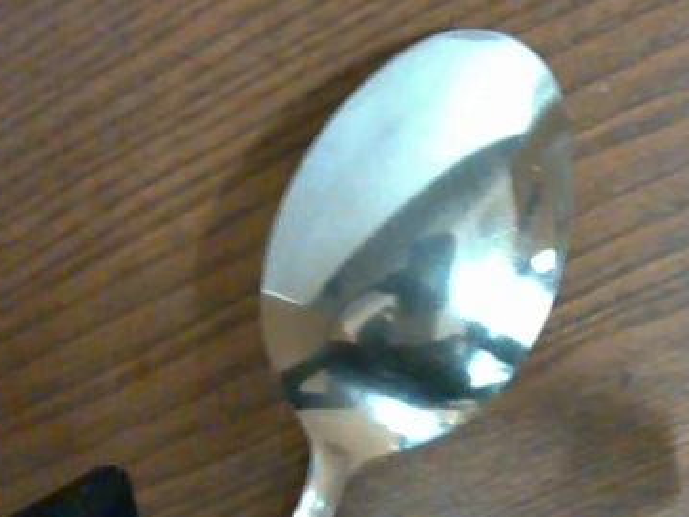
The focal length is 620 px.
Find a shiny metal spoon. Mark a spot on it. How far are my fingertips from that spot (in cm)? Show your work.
Where the fingertips would meet: at (424, 499), depth: about 9.5 cm
Shiny metal spoon: at (415, 262), depth: about 9.3 cm
Ahead = object depth - fingertip depth = 9.3 - 9.5 = -0.2 cm
Right of the fingertips: about -0.1 cm
Down from the fingertips: about -3.6 cm
Total distance = sqrt(ahead^2 + right^2 + down^2) = sqrt((-0.2)^2 + (-0.1)^2 + (-3.6)^2) = 3.6 cm
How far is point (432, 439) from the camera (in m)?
0.11
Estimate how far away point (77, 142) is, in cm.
10.3
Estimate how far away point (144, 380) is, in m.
0.11
